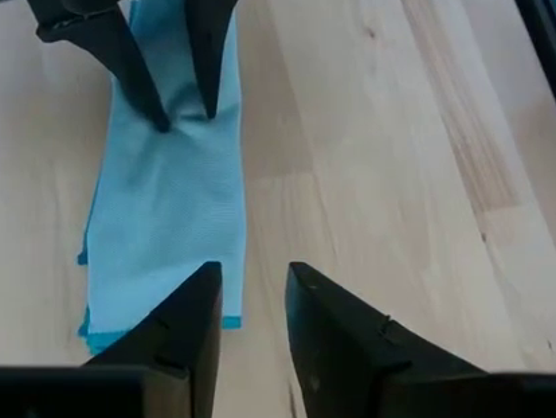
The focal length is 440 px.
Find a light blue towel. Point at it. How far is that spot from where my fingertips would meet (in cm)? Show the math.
Where the fingertips would meet: pixel (257, 286), depth ≈ 11.0 cm
Light blue towel: pixel (167, 221), depth ≈ 22.4 cm
Ahead = object depth − fingertip depth = 22.4 − 11.0 = 11.4 cm
Right of the fingertips ≈ -3.6 cm
Down from the fingertips ≈ -1.4 cm
Straight-line distance = √(ahead² + right² + down²) = √(11.4² + (-3.6)² + (-1.4)²) = 12.0 cm
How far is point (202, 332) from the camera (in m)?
0.072
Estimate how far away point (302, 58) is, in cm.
26.8
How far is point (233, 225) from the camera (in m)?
0.226
